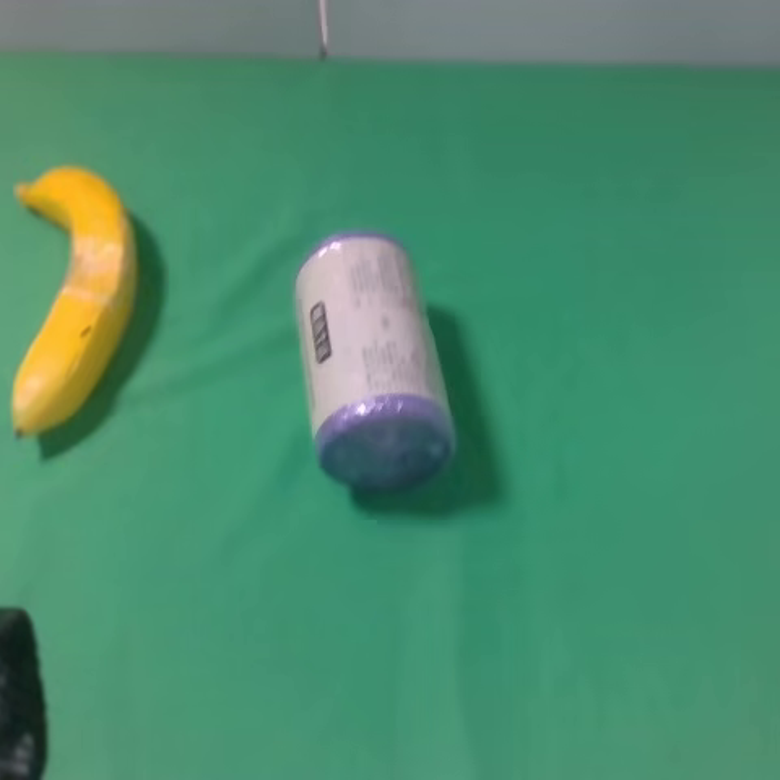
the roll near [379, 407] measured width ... 60 mm
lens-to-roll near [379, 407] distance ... 416 mm
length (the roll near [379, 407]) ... 129 mm
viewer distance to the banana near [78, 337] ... 487 mm
